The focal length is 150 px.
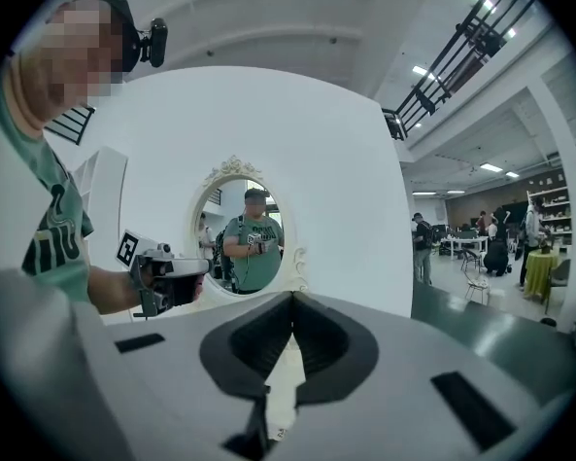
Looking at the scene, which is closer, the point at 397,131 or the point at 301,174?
the point at 301,174

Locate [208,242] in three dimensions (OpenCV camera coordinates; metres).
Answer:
(-0.401, 0.065, 0.695)

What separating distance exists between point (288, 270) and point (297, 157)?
528 mm

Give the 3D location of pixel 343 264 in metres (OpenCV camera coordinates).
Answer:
(0.249, 0.154, 0.635)

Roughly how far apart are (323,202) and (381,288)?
1.687ft

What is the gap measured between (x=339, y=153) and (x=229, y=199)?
60.0 centimetres

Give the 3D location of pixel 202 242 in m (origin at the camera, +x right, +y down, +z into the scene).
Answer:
(-0.431, 0.065, 0.688)

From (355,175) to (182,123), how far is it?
3.498ft

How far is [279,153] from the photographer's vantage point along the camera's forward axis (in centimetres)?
65.1

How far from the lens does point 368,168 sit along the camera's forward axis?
657 mm

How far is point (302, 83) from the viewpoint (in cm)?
69.0

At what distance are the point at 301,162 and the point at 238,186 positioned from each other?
33.1 cm

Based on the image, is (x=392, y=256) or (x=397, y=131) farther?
(x=397, y=131)

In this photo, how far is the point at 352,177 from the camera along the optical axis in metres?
0.652

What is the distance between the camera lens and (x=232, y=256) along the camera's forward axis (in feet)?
2.299

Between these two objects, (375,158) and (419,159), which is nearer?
(375,158)

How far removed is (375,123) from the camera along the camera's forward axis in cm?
67.3

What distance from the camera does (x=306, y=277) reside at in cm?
62.9

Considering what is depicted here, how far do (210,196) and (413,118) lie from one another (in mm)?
3967

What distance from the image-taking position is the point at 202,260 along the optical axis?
0.229 m

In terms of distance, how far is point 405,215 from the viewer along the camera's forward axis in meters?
0.654
